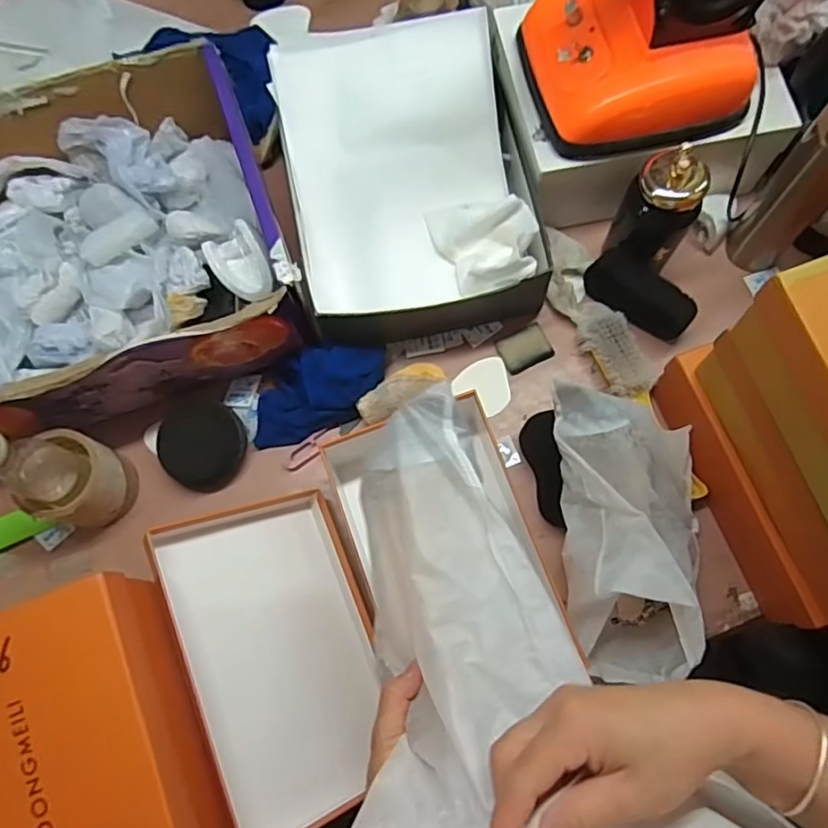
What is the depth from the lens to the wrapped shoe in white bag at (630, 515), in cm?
58.8
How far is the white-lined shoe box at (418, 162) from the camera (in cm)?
67.7
